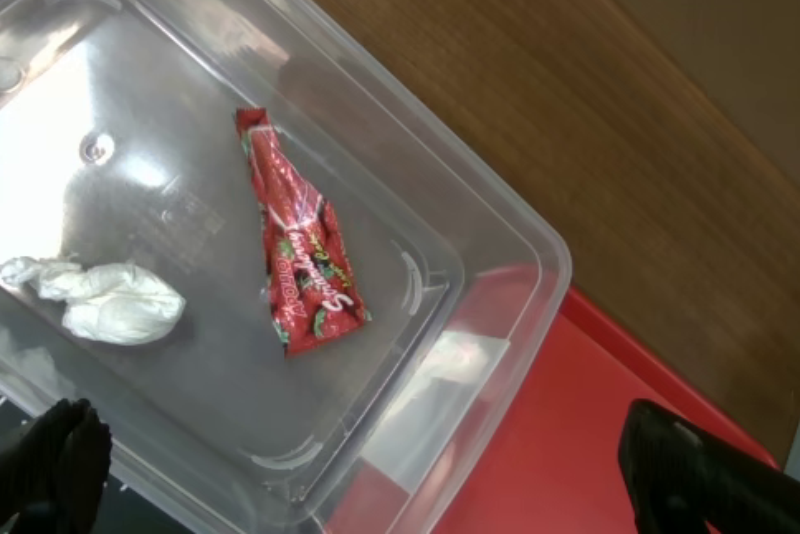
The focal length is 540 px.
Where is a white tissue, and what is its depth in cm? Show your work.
Pixel: (123, 305)
Endpoints: (86, 337), (91, 268)
Apparent span = sqrt((91 - 86)^2 + (337 - 268)^2) = 69 px
Real span ≈ 3.2 cm
Depth = focal length * real span / apparent span = 540 * 3.2 / 69 = 25.0 cm
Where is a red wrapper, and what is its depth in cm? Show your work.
Pixel: (314, 296)
Endpoints: (249, 110), (329, 341)
Apparent span = sqrt((329 - 249)^2 + (341 - 110)^2) = 244 px
Real span ≈ 13.5 cm
Depth = focal length * real span / apparent span = 540 * 13.5 / 244 = 29.9 cm
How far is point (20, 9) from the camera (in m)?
0.284
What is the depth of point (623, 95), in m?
0.420
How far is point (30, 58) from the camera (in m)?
0.282
